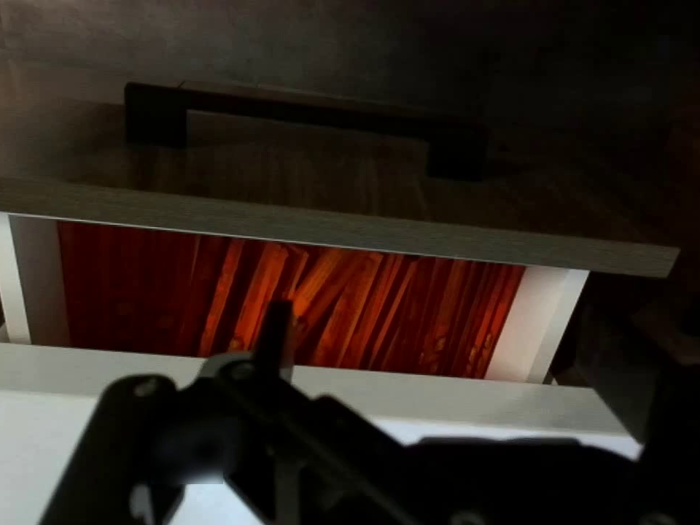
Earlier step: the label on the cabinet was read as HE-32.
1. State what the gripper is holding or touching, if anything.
The gripper does not appear to be holding anything.
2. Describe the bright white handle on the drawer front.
The handle is black, not white.
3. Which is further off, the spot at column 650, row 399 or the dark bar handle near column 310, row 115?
dark bar handle near column 310, row 115
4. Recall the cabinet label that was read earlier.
HE-32
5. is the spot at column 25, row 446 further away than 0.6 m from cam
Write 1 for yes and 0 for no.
0
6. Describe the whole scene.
A drawer with a wood-look front and white sides is partly open beneath a white surface. Its interior shows a reddish-orange pattern like wooden planks or book spines. Dark gripper parts fill the bottom of the view, and the surroundings are dim.
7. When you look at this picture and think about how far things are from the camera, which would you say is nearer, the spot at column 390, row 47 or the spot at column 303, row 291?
spot at column 303, row 291
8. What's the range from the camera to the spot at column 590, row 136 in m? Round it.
1.25
